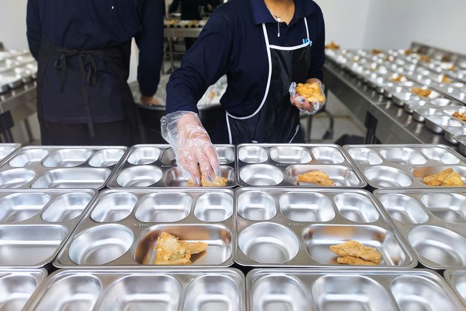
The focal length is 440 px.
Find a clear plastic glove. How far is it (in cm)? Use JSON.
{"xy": [191, 145], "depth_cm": 95.3}
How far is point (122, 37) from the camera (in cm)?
135.9
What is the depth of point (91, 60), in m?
1.355
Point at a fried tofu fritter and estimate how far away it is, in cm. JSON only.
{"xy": [176, 250], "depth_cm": 81.1}
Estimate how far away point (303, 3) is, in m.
1.215
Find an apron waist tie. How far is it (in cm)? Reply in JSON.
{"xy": [84, 74], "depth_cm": 137.4}
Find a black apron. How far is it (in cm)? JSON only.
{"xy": [274, 99], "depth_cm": 125.6}
